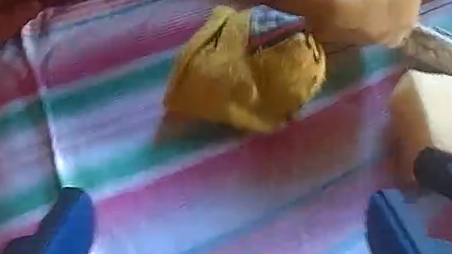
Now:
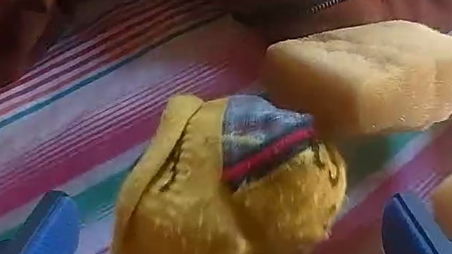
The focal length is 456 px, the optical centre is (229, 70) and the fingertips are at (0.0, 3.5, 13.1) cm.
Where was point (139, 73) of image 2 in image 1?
[190, 0]
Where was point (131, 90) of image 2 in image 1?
[183, 10]
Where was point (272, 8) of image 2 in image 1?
out of view
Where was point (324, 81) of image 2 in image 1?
[314, 2]
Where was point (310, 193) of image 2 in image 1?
[301, 61]
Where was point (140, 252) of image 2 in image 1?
[186, 94]
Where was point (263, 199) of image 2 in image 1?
[271, 60]
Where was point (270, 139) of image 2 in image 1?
[278, 26]
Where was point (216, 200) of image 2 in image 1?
[241, 59]
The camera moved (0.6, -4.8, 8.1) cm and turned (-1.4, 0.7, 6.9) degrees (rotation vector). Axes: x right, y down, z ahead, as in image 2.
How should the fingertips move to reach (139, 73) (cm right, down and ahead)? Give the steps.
In image 1: (190, 0)
Lens distortion: small
With the camera's turn undone = (190, 0) rotated by (1.4, -0.7, -6.9) degrees = (175, -6)
Disparity in y = -6 − 73 = -79 px
Pixels from centre = -6 − 70 = -76 px
Depth = (focal length × move down − pixels from centre × move ahead) / disparity = (456 × (-4.8) − (-76) × 8.1) / (-79) = (-2188.8 − (-615.6)) / (-79) = -1573.2 / (-79) = 19.9 cm
Right of the camera = (x − centre x) × depth / focal length = (139 − 229) × 19.9 / 456 = -3.9 cm
Down from the camera = (y − centre y) × depth / focal length = (73 − 70) × 19.9 / 456 = 0.1 cm
From the fingertips = (right, down, depth) − fingertips = (-3.9, 0.1, 19.9) − (0.0, 3.5, 13.1) = (-3.9, -3.4, 6.8) cm
If I closed now, would that point be between the fingertips? no
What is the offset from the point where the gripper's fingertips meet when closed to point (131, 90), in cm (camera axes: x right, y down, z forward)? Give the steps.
In image 1: (183, 10)
Lens distortion: small
With the camera's turn undone = (183, 10) rotated by (1.4, -0.7, -6.9) degrees = (170, 5)
Disparity in y = 5 − 90 = -85 px
Pixels from centre = 5 − 70 = -65 px
Depth = (focal length × move down − pixels from centre × move ahead) / disparity = (456 × (-4.8) − (-65) × 8.1) / (-85) = (-2188.8 − (-526.5)) / (-85) = -1662.3 / (-85) = 19.6 cm
Right of the camera = (x − centre x) × depth / focal length = (131 − 229) × 19.6 / 456 = -4.2 cm
Down from the camera = (y − centre y) × depth / focal length = (90 − 70) × 19.6 / 456 = 0.9 cm
From the fingertips = (right, down, depth) − fingertips = (-4.2, 0.9, 19.6) − (0.0, 3.5, 13.1) = (-4.2, -2.6, 6.5) cm
If I closed now, would that point be between the fingertips? no
